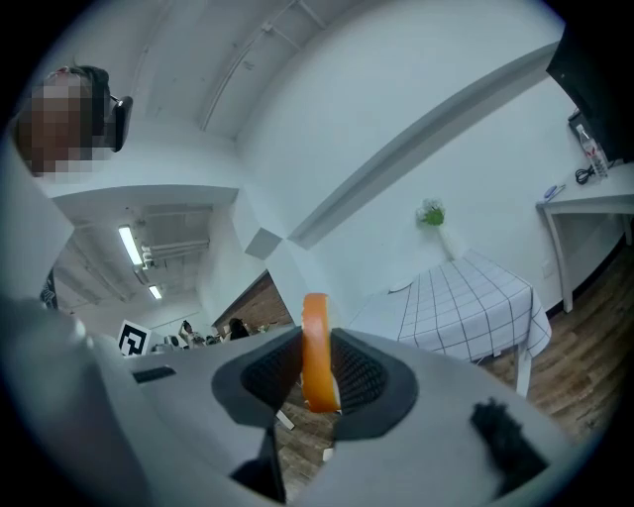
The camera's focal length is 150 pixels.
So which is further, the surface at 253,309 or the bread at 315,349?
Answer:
the surface at 253,309
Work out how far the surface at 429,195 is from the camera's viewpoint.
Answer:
71.4 centimetres
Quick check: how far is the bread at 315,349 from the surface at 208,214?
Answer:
333.0 centimetres
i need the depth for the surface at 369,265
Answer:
100.1 centimetres
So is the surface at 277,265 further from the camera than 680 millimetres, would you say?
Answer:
yes
